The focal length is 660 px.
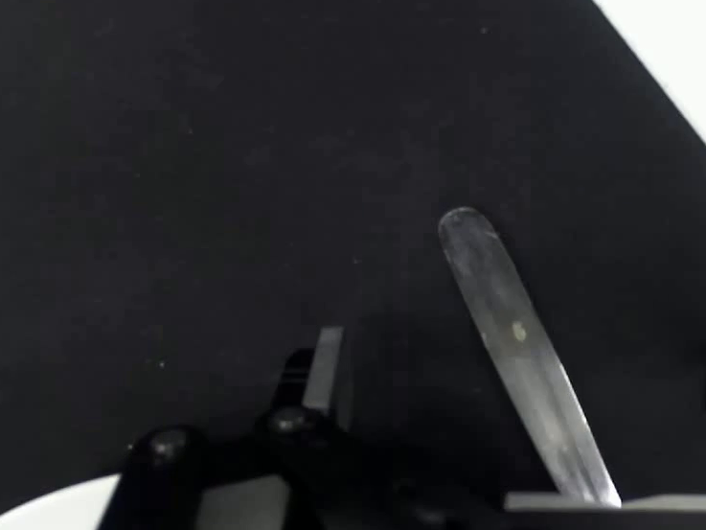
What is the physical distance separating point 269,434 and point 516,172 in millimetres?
80

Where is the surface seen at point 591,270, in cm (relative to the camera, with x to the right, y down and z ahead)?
(5.8, 0.1, 15.4)

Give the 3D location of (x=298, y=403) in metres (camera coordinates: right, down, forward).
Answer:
(-0.010, 0.026, 0.121)

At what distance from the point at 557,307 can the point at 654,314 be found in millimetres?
24

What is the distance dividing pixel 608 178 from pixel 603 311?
0.110ft

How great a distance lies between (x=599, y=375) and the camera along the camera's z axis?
0.164 m

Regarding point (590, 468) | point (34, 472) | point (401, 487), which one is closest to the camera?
point (401, 487)

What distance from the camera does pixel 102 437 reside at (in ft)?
0.615

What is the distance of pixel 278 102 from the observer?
0.483 feet

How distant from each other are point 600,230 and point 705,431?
65 mm

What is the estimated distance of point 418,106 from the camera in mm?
144

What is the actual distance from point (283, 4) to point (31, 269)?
9.1 centimetres

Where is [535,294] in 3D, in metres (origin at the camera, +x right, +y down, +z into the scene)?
(0.045, 0.007, 0.158)

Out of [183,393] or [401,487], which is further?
[183,393]

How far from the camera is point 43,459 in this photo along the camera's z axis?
19.2cm

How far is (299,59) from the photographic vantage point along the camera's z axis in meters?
0.143

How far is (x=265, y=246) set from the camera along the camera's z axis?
0.161 metres

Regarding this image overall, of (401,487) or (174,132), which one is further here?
(174,132)

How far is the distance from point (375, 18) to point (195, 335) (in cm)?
9.0

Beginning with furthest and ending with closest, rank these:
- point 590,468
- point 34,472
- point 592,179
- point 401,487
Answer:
point 34,472
point 590,468
point 592,179
point 401,487

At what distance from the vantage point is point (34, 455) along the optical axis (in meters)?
0.192

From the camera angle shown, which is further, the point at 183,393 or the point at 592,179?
the point at 183,393

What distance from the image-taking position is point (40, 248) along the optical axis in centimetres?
16.7
